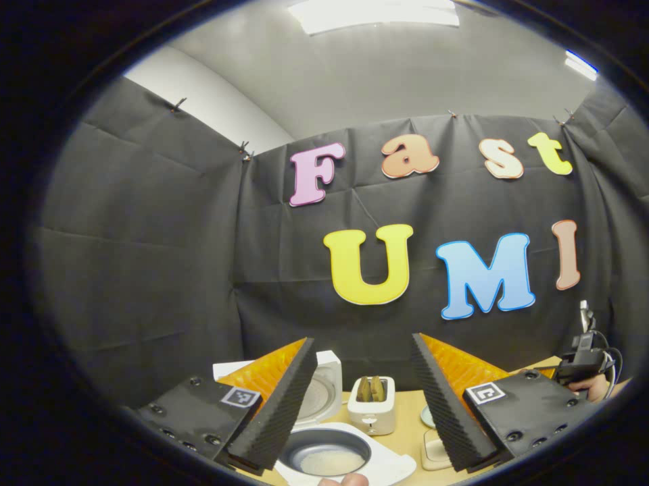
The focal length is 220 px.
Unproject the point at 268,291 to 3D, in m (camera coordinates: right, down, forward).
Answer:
(-0.255, 0.239, 0.914)

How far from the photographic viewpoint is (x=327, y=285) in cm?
81.8

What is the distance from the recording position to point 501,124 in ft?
1.937

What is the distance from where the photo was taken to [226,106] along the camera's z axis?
172.5 cm

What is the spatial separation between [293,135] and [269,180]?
2380mm

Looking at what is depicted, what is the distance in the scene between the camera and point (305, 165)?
1042 mm

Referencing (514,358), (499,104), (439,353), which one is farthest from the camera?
(499,104)

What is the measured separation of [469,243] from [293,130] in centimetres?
310.3

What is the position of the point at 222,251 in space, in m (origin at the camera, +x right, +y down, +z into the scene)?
(-0.513, 0.045, 0.999)

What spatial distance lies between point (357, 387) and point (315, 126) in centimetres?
327.6

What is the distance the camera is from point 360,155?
3.052 ft

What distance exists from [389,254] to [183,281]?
0.849 m

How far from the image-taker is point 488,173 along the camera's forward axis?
2.020 feet

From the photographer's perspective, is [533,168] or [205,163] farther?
[205,163]

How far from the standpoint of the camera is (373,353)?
2.327ft

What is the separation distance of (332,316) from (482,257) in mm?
604

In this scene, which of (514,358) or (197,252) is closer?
(514,358)

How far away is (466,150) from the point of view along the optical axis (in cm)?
67.7

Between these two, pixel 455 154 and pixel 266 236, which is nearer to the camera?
pixel 455 154

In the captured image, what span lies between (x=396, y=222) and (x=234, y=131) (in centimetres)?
202.4

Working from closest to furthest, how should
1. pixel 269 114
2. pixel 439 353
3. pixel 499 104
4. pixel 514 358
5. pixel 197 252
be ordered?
1. pixel 439 353
2. pixel 514 358
3. pixel 197 252
4. pixel 499 104
5. pixel 269 114

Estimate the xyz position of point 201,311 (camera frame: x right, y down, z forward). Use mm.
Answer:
(-553, 331, 799)

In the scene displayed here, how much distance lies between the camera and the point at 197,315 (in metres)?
0.773
